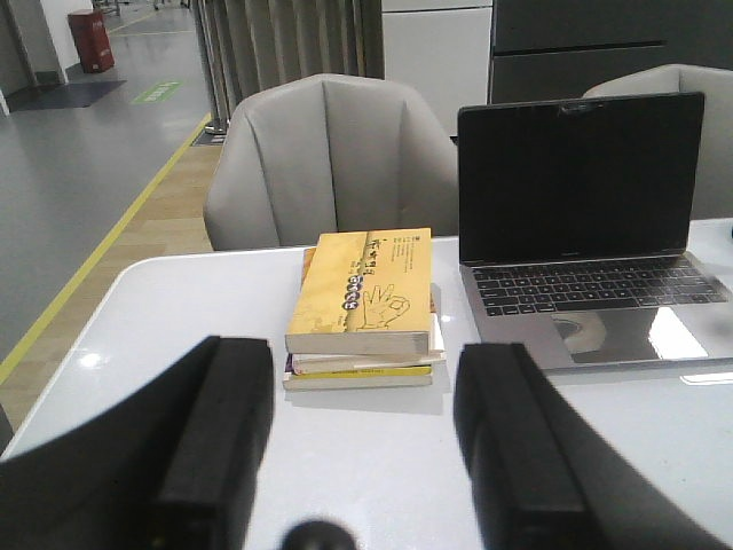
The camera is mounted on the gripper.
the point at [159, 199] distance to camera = 2.883 m
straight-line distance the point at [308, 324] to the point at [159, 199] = 2.542 m
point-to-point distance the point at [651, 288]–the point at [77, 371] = 0.669 m
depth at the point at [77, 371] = 0.624 m
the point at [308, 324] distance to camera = 0.570 m
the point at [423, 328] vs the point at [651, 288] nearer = the point at [423, 328]
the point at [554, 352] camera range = 0.593 m
